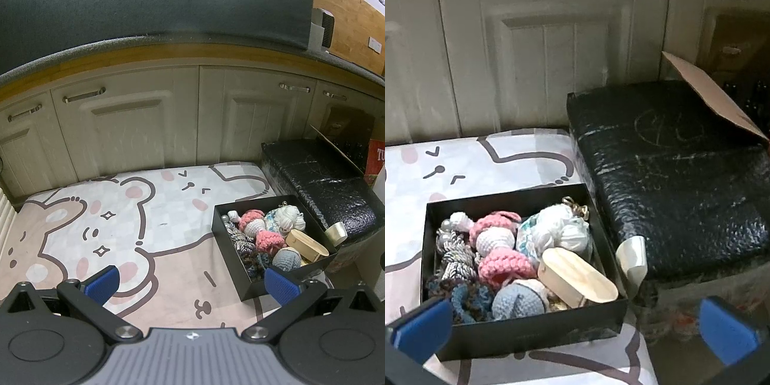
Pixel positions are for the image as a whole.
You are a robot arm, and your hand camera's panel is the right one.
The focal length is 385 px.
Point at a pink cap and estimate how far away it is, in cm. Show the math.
Pixel: (506, 267)
Edges: (478, 274), (528, 259)
Size in pixels = sqrt((528 - 478)^2 + (274 - 259)^2) = 52 px
Real size ≈ 5.3 cm
Depth = focal length * real size / size in pixels = 385 * 5.3 / 52 = 39.2 cm
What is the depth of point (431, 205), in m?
0.438
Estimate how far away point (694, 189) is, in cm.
41.9
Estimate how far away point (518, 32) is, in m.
0.522
